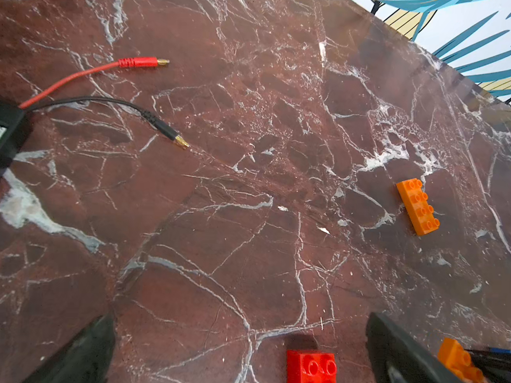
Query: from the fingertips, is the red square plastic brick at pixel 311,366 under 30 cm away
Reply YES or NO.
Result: YES
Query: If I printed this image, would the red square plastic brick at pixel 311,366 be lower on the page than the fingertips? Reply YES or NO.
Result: YES.
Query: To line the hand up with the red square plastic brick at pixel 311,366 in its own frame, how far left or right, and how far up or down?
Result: It's 54 mm right and 115 mm down.
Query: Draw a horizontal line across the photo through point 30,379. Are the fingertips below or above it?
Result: The fingertips appear above point 30,379 in the photo.
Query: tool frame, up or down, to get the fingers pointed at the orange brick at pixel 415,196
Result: Move the gripper down.
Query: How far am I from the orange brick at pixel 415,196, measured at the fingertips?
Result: 314 mm from the fingertips.
